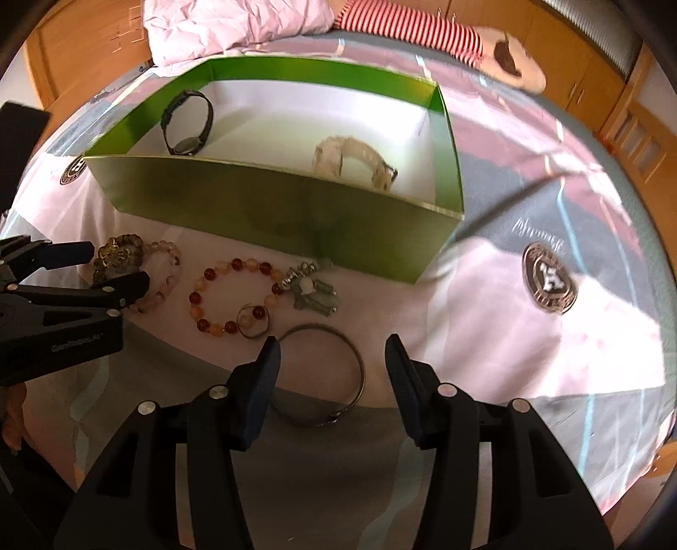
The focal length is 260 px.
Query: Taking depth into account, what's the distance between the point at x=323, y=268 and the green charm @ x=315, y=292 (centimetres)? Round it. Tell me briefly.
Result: ~2 centimetres
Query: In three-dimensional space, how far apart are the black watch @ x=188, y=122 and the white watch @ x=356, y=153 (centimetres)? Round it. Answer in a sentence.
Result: They're about 21 centimetres apart.
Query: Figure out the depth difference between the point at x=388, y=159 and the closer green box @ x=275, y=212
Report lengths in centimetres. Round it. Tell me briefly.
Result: About 9 centimetres.
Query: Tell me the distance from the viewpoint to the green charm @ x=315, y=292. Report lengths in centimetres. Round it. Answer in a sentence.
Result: It's 16 centimetres away.
